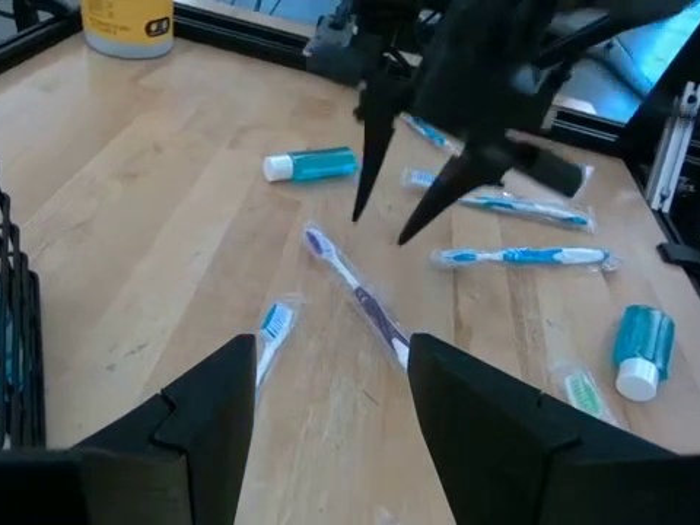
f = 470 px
Question: Compute the distance along the gripper's forward axis from the finger tips to the small blue bottle near (643,343). Answer in millimeters.
Answer: 205 mm

Question: Left/right offset of the toothbrush near (514,255) with respect to the end effector? Answer in millimeters.
Answer: right: 188 mm

Question: Give the lateral move that would center the gripper on the small blue bottle near (643,343). Answer in millimeters.
Answer: right: 249 mm

Question: What's the camera's distance to the toothbrush near (514,255)? Answer in millimeters.
Answer: 412 mm

